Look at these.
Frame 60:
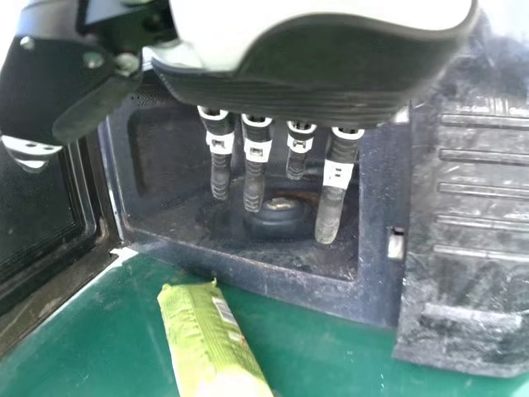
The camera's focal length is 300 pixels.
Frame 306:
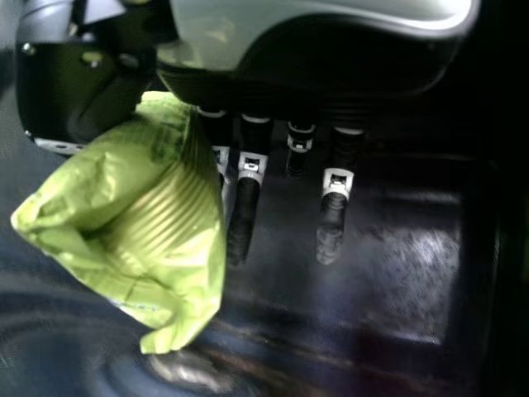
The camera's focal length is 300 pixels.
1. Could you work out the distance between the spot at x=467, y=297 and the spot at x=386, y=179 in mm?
124
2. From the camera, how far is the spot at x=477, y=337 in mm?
181
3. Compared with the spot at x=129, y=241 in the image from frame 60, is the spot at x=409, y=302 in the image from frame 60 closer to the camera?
Yep
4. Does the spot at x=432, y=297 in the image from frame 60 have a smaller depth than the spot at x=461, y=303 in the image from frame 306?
Yep
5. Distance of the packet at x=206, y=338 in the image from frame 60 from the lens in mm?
177
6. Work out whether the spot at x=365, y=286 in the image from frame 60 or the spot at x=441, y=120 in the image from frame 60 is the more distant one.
spot at x=365, y=286 in the image from frame 60
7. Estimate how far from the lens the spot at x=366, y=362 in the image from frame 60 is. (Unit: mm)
199
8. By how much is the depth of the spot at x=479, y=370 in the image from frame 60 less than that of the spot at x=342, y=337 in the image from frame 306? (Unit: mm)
85
